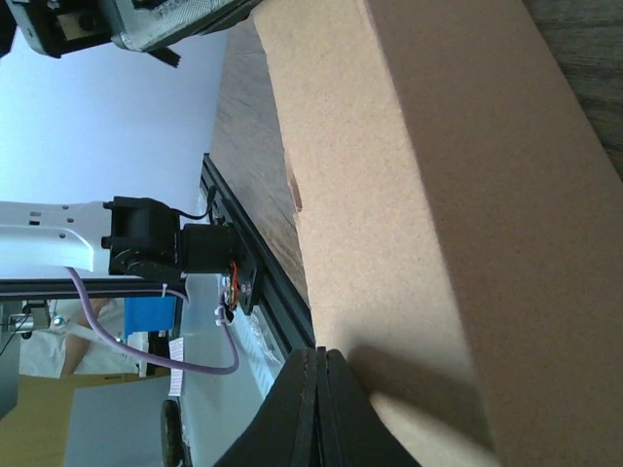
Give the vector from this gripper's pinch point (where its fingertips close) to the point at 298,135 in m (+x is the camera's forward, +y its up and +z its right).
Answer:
(0.032, 0.067, -0.005)

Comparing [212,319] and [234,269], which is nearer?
[234,269]

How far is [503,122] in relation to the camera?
97mm

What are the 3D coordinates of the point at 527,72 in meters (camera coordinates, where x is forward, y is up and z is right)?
(0.114, 0.049, 0.066)

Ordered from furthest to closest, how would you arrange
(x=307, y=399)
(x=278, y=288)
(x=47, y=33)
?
(x=278, y=288), (x=47, y=33), (x=307, y=399)

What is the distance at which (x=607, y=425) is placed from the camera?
0.074m

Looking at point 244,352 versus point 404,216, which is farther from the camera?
point 244,352

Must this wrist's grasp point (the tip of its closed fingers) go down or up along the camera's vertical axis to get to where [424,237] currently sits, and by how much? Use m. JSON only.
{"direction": "up", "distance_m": 0.034}

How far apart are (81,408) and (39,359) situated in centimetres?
251.5

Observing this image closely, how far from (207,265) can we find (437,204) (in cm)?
41.3

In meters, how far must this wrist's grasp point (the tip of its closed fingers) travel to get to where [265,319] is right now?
0.312

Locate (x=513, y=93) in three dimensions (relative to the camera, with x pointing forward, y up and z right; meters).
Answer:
(0.105, 0.039, 0.057)

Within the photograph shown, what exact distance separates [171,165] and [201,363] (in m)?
0.367

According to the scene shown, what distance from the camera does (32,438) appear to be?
110.43 inches

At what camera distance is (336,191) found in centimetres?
10.4

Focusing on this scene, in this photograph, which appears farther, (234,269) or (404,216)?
(234,269)

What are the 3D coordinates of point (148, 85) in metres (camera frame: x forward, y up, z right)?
(0.639, 0.251, -0.273)

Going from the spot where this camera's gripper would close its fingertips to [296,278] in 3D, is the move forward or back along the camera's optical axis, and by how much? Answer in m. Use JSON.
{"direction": "forward", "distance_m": 0.242}

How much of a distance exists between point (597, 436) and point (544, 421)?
0.015m

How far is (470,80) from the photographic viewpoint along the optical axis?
0.322 ft

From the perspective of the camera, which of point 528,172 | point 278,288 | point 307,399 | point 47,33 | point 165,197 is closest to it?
point 307,399

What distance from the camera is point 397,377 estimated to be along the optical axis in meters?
0.080

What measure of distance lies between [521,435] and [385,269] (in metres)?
0.039

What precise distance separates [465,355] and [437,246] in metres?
0.020

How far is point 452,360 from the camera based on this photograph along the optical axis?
69 millimetres

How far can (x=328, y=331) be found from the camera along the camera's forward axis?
4.12 inches

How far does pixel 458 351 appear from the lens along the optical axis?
0.221ft
